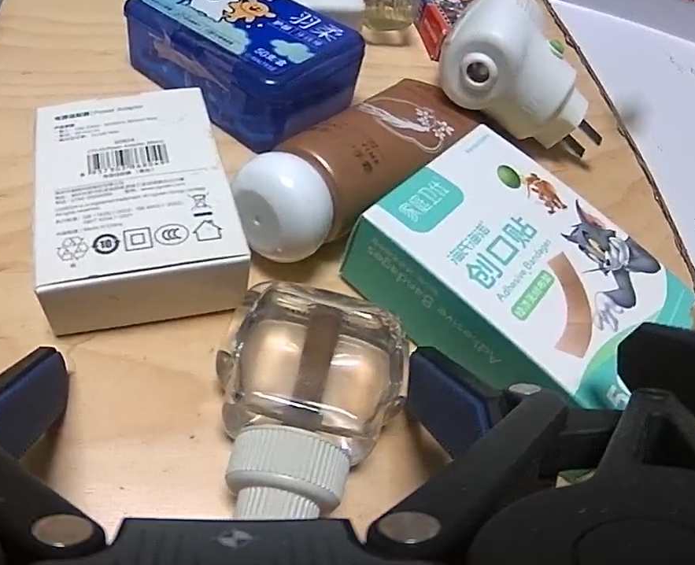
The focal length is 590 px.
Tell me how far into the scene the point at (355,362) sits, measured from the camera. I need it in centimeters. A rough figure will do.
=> 14
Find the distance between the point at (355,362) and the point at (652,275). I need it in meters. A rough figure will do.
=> 0.11
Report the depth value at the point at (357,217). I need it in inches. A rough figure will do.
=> 7
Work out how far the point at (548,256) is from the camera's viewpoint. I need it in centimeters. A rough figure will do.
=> 17
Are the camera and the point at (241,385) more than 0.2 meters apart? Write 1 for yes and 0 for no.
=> 0
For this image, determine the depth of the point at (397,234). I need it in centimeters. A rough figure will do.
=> 16
